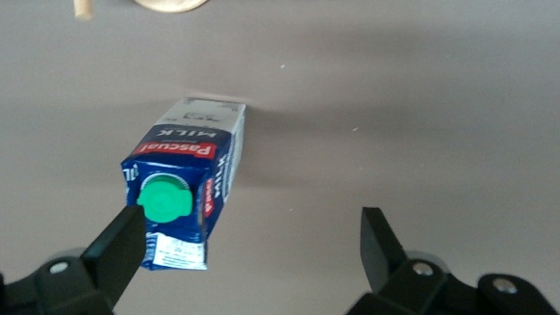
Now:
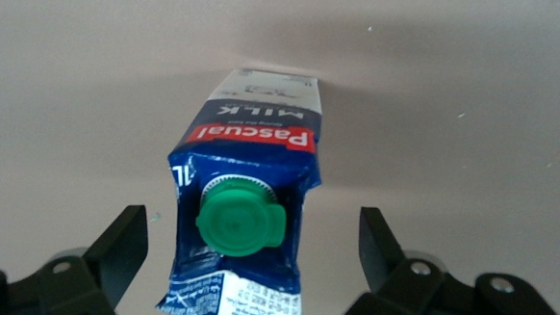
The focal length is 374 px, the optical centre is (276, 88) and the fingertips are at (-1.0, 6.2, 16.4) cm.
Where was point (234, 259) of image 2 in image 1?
[162, 225]
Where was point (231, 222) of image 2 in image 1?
[158, 201]
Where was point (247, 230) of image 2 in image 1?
[168, 206]
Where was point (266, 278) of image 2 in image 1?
[181, 236]
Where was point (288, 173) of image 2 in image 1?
[194, 171]
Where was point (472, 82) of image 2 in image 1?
[361, 104]
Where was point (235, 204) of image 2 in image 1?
[160, 190]
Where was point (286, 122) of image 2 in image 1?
[200, 140]
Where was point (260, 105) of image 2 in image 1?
[188, 128]
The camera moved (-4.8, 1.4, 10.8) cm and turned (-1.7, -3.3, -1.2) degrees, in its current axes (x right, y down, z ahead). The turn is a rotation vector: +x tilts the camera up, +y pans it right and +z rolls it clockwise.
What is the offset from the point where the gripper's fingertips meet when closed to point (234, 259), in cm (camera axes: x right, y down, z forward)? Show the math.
Match in image 1: (162, 225)
Lens distortion: small
With the camera's turn undone = (162, 225) rotated by (1.7, 3.3, 1.2) degrees = (184, 208)
Parallax in y = 208 - 259 = -51 px
Pixels from centre = 208 - 88 = 120 px
Depth = (focal length * move down - pixels from centre * move ahead) / parallax = (374 * 1.4 - 120 * 10.8) / (-51) = (523.6 - 1296) / (-51) = -772.4 / (-51) = 15.1 cm
Right of the camera = (x - centre x) * depth / focal length = (234 - 276) * 15.1 / 374 = -1.7 cm
Down from the camera = (y - centre y) * depth / focal length = (259 - 88) * 15.1 / 374 = 6.9 cm
From the fingertips = (right, down, depth) - fingertips = (-1.7, 6.9, 15.1) - (-1.0, 6.2, 16.4) = (-0.7, 0.7, -1.3) cm
Is that point where the fingertips would close? yes
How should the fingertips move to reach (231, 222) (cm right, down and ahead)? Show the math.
Match in image 1: (158, 201)
Lens distortion: small
With the camera's turn undone = (158, 201) rotated by (1.7, 3.3, 1.2) degrees = (180, 185)
Parallax in x = 180 - 231 = -51 px
Pixels from centre = 180 - 276 = -96 px
Depth = (focal length * move right - pixels from centre * move ahead) / parallax = (374 * (-4.8) - (-96) * 10.8) / (-51) = (-1795.2 - (-1036.8)) / (-51) = -758.4 / (-51) = 14.9 cm
Right of the camera = (x - centre x) * depth / focal length = (231 - 276) * 14.9 / 374 = -1.8 cm
Down from the camera = (y - centre y) * depth / focal length = (222 - 88) * 14.9 / 374 = 5.3 cm
From the fingertips = (right, down, depth) - fingertips = (-1.8, 5.3, 14.9) - (-1.0, 6.2, 16.4) = (-0.8, -0.9, -1.5) cm
Is that point where the fingertips would close? maybe
